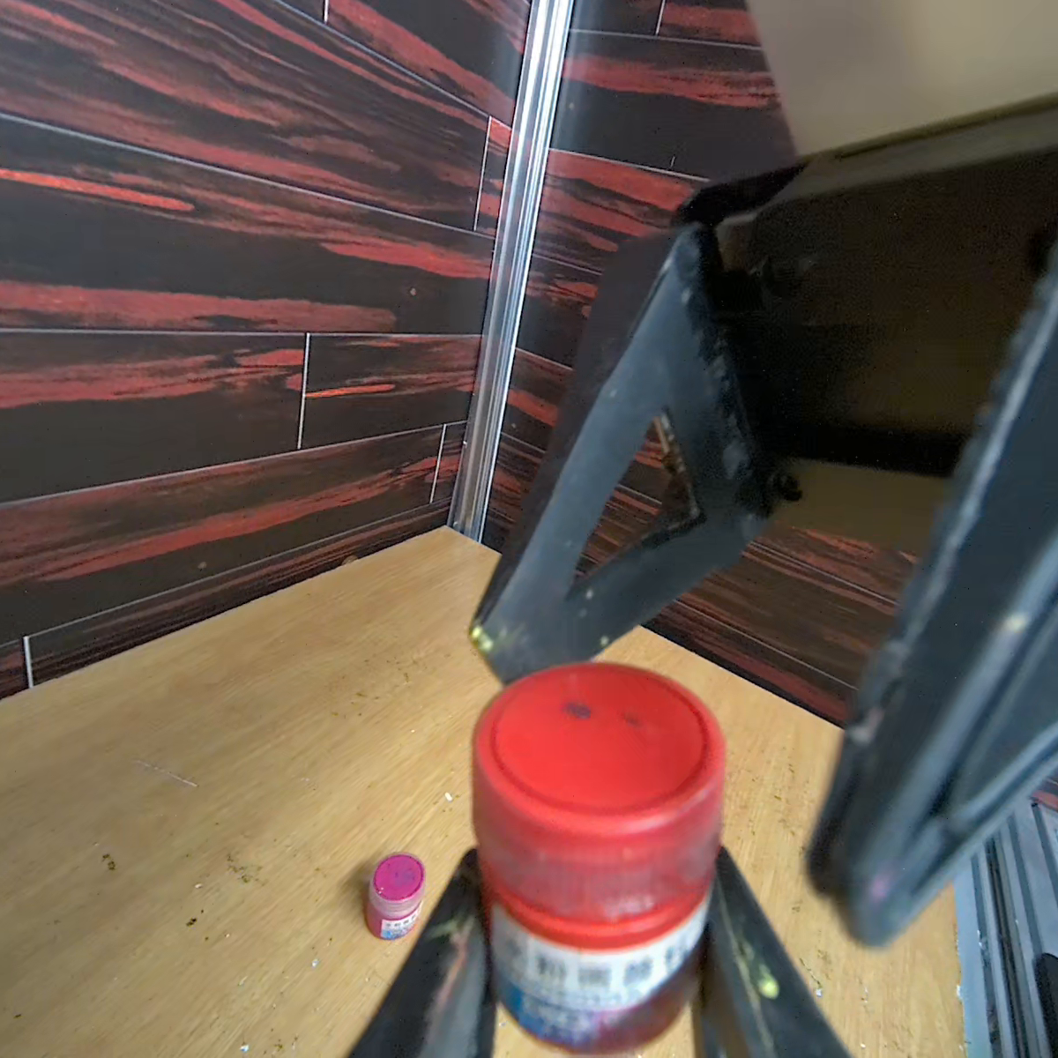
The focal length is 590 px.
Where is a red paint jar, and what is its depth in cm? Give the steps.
Pixel: (600, 751)
Edge pixels: (480, 858), (715, 858)
Span in the image = 715 - 480 = 235 px
Actual span: about 2.9 cm
Distance from the camera = focal length * actual span / span in the image = 590 * 2.9 / 235 = 7.3 cm
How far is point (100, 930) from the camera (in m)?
0.330
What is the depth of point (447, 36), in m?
0.557
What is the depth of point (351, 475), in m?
0.669
